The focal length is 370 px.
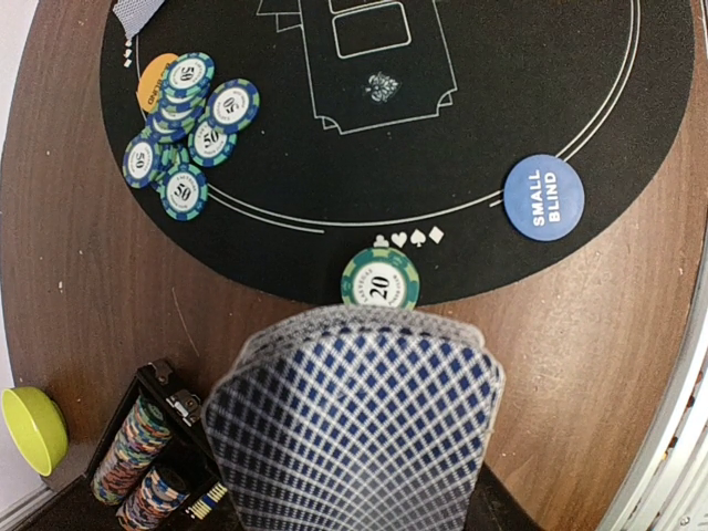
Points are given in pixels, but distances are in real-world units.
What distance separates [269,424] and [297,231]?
0.174m

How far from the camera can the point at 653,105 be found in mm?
166

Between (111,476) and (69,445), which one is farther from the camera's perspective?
(69,445)

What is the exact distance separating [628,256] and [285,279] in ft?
0.703

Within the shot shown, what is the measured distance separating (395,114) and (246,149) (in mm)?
98

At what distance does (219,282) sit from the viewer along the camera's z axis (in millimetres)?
244

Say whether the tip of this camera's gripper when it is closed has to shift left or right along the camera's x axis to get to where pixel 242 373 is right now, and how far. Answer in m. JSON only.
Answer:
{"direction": "left", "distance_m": 0.022}

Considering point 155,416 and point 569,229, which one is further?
point 155,416

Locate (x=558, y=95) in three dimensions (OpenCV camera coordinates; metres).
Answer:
(0.113, -0.106, 0.180)

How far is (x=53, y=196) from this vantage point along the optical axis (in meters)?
0.276

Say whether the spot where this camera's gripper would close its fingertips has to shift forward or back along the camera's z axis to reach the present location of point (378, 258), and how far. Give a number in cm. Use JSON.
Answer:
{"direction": "forward", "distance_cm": 9.2}

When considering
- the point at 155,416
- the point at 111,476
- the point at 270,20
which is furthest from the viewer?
the point at 111,476

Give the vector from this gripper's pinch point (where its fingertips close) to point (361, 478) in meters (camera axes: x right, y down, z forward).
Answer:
(-0.002, -0.013, -0.029)

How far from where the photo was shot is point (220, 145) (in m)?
0.223

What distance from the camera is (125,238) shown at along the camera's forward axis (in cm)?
25.8

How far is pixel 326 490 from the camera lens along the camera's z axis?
6.5 cm

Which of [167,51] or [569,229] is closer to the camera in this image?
[569,229]

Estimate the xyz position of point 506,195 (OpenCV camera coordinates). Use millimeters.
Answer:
(79, -45, 193)

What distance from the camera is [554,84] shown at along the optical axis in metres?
0.179

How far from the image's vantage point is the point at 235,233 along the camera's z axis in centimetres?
23.3

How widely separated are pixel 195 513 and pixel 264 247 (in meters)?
0.237

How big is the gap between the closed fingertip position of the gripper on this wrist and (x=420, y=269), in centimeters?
13.5

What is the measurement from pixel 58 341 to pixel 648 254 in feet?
1.723

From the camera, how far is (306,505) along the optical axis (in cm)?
6.6

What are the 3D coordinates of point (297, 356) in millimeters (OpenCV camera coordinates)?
(-12, 14, 62)

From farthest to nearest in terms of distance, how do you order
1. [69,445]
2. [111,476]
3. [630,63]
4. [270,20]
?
[69,445], [111,476], [270,20], [630,63]

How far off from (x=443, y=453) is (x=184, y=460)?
0.916 ft
